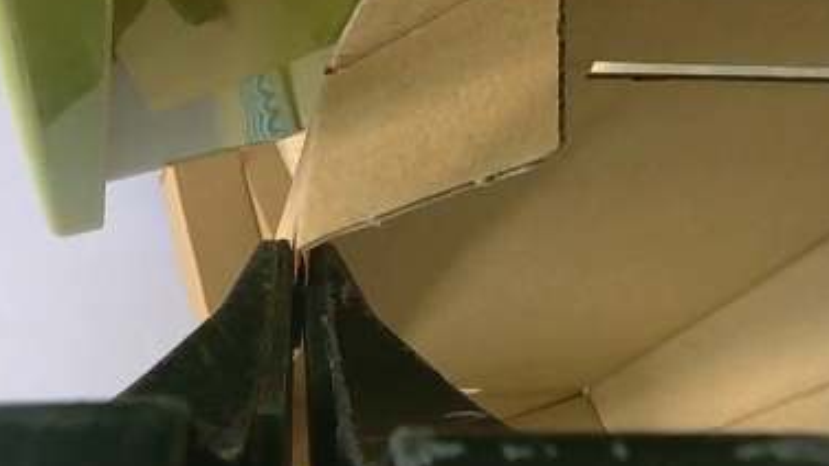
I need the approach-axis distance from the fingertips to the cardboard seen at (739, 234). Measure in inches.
About 1.2 in.

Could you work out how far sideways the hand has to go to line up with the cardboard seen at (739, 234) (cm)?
Right 10.0 cm.

